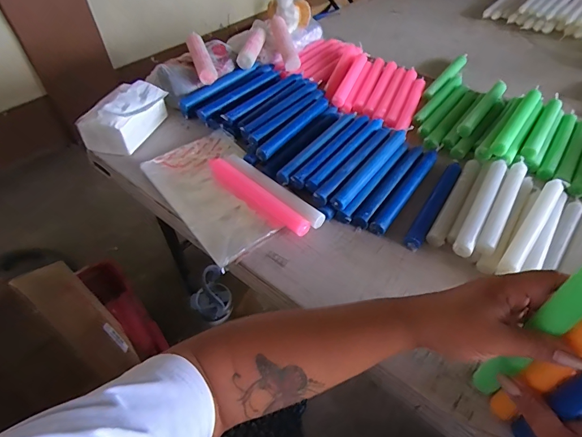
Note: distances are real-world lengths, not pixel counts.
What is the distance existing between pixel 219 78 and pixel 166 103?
0.114 m

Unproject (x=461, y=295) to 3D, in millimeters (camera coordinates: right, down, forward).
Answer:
(136, 62, 292)

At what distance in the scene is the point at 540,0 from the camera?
0.990 m

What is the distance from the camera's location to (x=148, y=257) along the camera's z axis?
148.3cm

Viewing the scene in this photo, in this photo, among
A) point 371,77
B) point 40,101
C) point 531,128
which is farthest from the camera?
point 40,101

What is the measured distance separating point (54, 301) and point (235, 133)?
48.8 centimetres

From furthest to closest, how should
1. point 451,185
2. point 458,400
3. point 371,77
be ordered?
1. point 371,77
2. point 451,185
3. point 458,400

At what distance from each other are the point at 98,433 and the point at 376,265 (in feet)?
1.142

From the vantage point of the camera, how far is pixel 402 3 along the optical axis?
1.045m

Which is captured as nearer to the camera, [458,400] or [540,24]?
[458,400]

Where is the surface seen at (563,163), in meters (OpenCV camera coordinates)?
(0.428, -0.086, 0.577)

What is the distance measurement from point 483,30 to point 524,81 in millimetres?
277

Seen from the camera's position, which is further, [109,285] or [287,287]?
[109,285]

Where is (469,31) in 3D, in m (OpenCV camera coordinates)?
(0.466, -0.489, 0.959)

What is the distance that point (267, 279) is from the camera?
476mm

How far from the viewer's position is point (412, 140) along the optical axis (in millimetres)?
625

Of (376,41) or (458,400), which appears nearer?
(458,400)

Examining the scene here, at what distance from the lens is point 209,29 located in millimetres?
2164

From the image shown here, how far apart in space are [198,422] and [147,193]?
0.403 m

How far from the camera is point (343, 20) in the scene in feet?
3.333

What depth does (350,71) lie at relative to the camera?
766mm

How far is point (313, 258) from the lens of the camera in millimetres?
488

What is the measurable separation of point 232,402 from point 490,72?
0.841 metres
